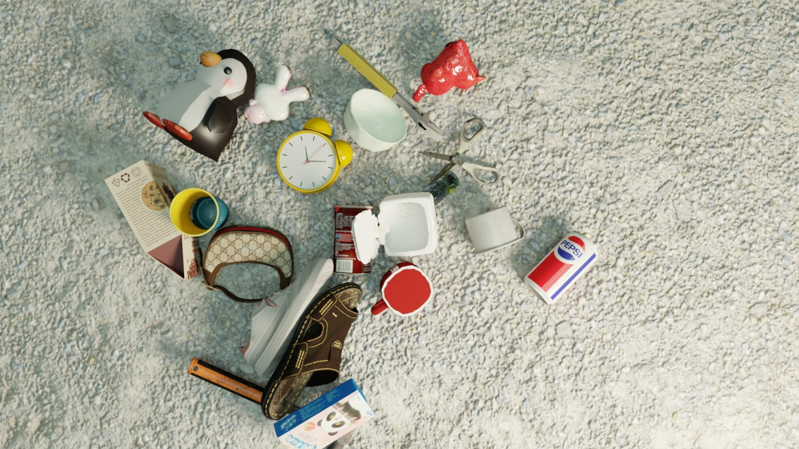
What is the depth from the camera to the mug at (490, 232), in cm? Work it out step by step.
Edge pixels: (470, 240), (520, 223)
Real span across the view ≈ 9.4 cm
Span in the image = √((520 − 470)² + (240 − 223)²) = 53 px
Focal length ≈ 570 px
Distance from the camera = focal length × real span ÷ span in the image = 570 × 9.4 ÷ 53 = 101.1 cm
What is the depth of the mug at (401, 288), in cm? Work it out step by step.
Edge pixels: (371, 312), (432, 284)
Real span across the view ≈ 11.8 cm
Span in the image = √((432 − 371)² + (312 − 284)²) = 67 px
Distance from the camera = focal length × real span ÷ span in the image = 570 × 11.8 ÷ 67 = 100.4 cm
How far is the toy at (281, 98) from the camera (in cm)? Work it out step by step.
Edge pixels: (244, 116), (292, 72)
Real span across the view ≈ 11.6 cm
Span in the image = √((292 − 244)² + (116 − 72)²) = 65 px
Distance from the camera = focal length × real span ÷ span in the image = 570 × 11.6 ÷ 65 = 101.7 cm
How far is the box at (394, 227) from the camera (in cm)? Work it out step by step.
Edge pixels: (351, 233), (436, 219)
Real span across the view ≈ 14.7 cm
Span in the image = √((436 − 351)² + (233 − 219)²) = 86 px
Distance from the camera = focal length × real span ÷ span in the image = 570 × 14.7 ÷ 86 = 97.4 cm
